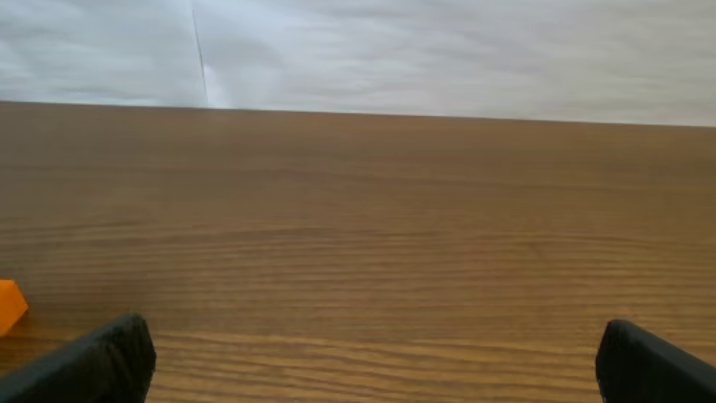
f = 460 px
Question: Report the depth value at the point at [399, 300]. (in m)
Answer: 0.341 m.

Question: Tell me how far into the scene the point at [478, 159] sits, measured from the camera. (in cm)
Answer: 53.1 cm.

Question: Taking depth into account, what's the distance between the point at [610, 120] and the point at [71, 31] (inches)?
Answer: 28.3 in.

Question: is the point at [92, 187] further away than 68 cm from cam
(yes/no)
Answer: No.

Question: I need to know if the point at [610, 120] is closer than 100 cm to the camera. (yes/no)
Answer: Yes.

